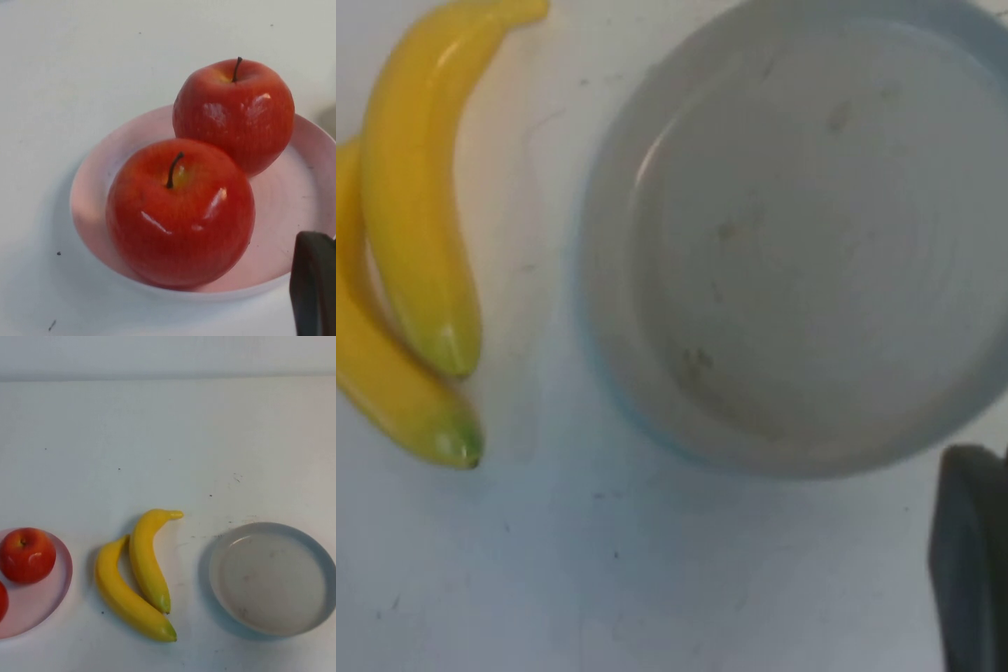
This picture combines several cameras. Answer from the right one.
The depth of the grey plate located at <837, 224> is 0.316 metres.
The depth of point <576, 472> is 0.345 metres.
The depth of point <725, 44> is 0.344 metres.
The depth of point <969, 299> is 0.290 metres.
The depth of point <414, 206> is 0.369 metres.
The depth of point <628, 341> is 0.345 metres.
